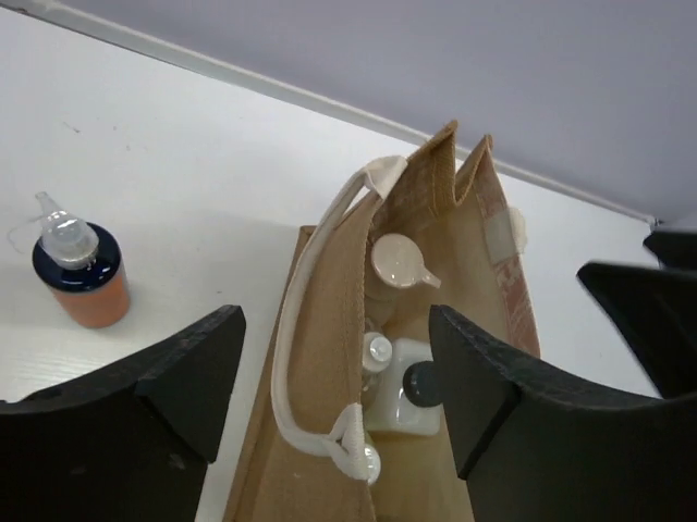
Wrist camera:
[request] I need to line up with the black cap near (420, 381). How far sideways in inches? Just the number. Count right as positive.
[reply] 2.3
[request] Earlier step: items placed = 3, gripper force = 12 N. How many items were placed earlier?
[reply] Three items were placed in the earlier step.
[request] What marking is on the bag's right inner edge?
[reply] A reddish printed strip
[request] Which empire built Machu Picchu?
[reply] The Inca Empire
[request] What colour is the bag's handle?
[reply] White
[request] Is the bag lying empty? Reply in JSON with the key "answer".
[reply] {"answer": "no"}
